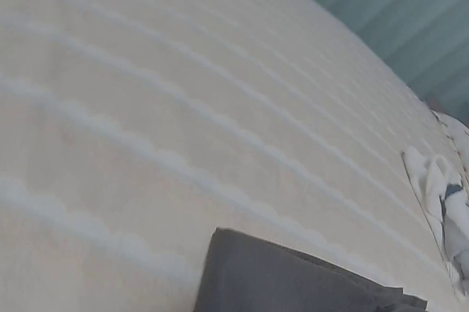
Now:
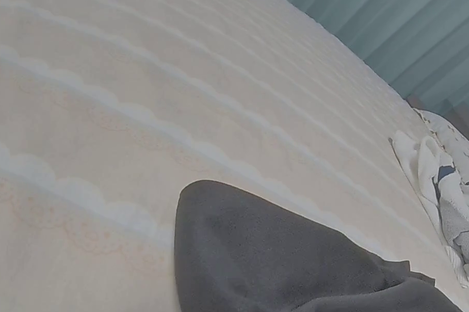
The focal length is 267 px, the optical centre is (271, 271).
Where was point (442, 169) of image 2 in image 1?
[450, 187]
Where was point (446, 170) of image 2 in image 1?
[453, 188]
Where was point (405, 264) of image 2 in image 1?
[399, 290]
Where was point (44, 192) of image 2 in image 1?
[101, 245]
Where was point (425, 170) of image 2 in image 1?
[433, 188]
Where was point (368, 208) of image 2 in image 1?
[372, 234]
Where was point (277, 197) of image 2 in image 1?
[290, 234]
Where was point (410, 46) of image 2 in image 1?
[431, 46]
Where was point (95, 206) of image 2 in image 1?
[143, 256]
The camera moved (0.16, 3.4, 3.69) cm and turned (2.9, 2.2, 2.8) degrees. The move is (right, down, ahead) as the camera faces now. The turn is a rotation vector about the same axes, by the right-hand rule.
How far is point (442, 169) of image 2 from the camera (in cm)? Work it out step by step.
In image 1: (450, 187)
Lens distortion: too large to triangulate
Depth by eye ~ 41.5 cm
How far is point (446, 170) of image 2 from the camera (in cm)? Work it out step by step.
In image 1: (453, 188)
Lens distortion: too large to triangulate
Depth by eye ~ 41.1 cm
